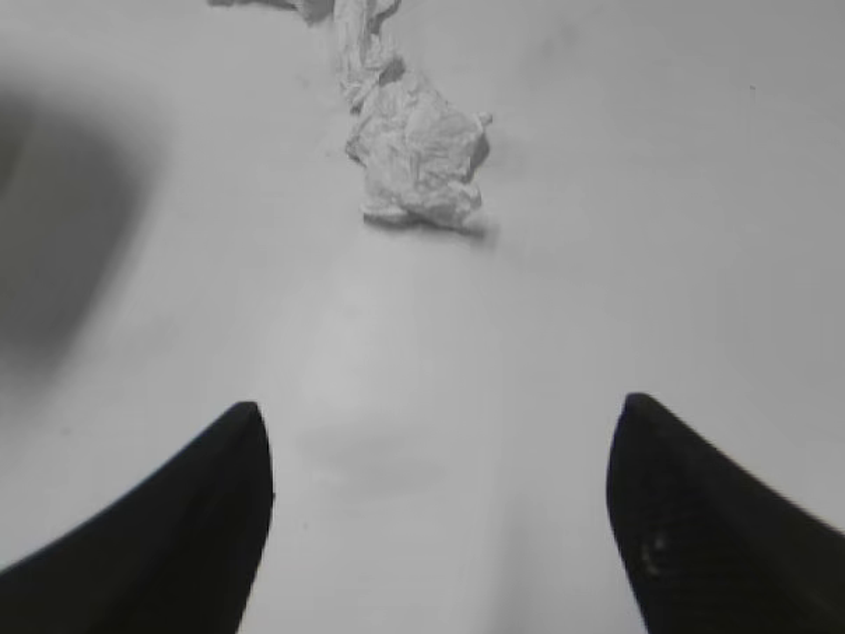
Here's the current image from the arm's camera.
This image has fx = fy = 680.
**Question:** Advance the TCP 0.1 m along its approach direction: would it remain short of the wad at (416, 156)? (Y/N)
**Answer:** Y.

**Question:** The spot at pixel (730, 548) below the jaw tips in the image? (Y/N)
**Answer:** Y.

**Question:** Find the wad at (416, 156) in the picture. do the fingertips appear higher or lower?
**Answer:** Lower.

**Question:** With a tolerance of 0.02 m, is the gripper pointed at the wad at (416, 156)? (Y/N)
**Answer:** Y.

